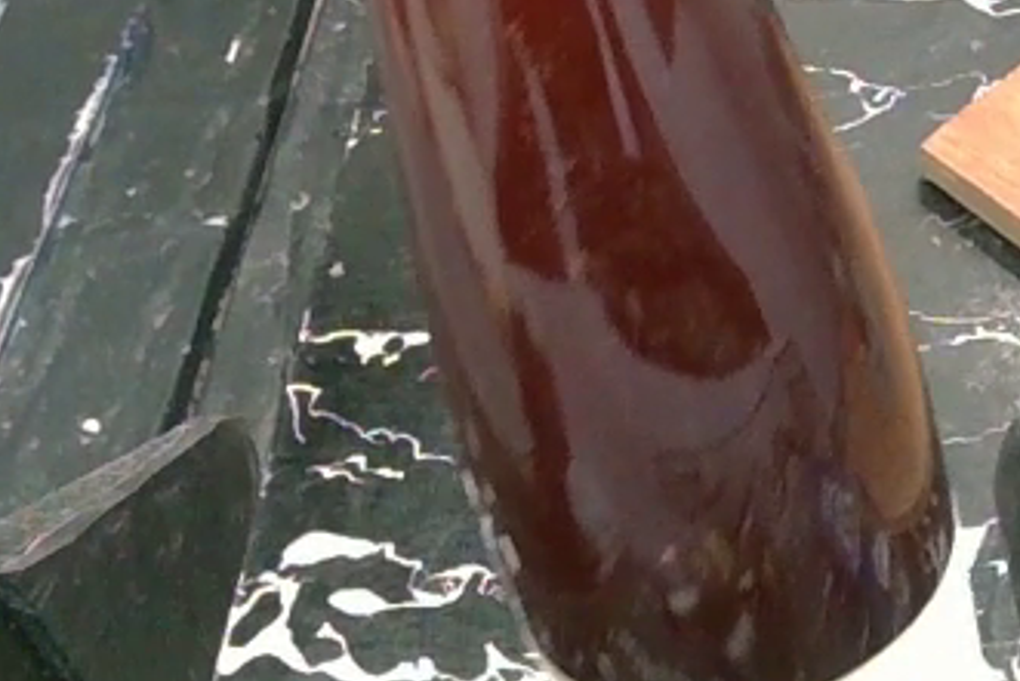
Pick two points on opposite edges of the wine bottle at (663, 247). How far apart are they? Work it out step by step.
Physical size ≈ 5.9 cm
Opposite edges: (430, 312), (858, 193)
Apparent size = √((858 − 430)² + (312 − 193)²) = 444 px
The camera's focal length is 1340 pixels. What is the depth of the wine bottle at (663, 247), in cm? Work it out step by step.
Distance from the camera = focal length × physical size ÷ apparent size = 1340 × 5.9 ÷ 444 = 17.8 cm
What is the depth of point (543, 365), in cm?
16.7
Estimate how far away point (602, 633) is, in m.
0.19
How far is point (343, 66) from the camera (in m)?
0.46
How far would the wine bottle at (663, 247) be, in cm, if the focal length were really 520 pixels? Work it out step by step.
Distance from the camera = focal length × physical size ÷ apparent size = 520 × 5.9 ÷ 444 = 6.9 cm
